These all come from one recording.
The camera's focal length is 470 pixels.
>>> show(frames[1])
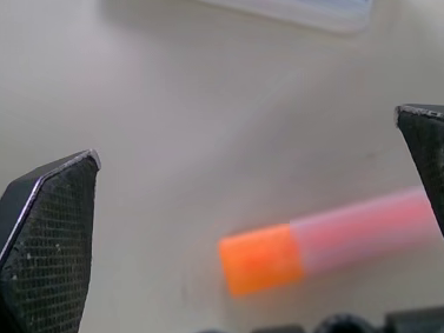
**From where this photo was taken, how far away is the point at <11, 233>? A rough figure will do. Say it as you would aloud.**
Seven centimetres.

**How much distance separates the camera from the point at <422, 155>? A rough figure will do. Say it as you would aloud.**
Nine centimetres.

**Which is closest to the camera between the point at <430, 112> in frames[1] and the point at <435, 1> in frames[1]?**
The point at <430, 112> in frames[1].

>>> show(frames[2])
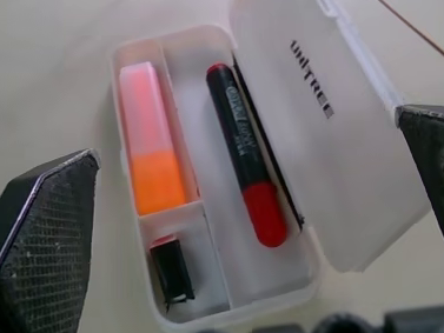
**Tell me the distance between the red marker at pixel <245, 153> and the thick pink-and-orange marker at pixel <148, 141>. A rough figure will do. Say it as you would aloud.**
Six centimetres.

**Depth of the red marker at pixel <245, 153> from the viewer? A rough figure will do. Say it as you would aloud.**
Twenty-seven centimetres.

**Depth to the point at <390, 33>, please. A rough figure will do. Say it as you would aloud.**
Thirty-four centimetres.

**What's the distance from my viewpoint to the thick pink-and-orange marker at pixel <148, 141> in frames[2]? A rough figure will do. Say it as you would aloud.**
Twenty-eight centimetres.

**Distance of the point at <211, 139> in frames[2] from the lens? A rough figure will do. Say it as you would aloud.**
Twenty-nine centimetres.

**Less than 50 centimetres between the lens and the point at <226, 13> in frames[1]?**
Yes.

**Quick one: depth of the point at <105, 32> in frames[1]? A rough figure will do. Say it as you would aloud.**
Thirty centimetres.

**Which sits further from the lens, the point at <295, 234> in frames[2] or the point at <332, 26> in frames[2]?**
The point at <295, 234> in frames[2].

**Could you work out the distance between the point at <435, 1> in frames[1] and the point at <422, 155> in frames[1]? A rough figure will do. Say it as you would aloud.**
Twenty-nine centimetres.

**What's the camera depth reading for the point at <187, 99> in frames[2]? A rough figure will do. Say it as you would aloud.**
Thirty centimetres.

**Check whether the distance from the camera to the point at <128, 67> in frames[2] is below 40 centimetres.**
Yes.

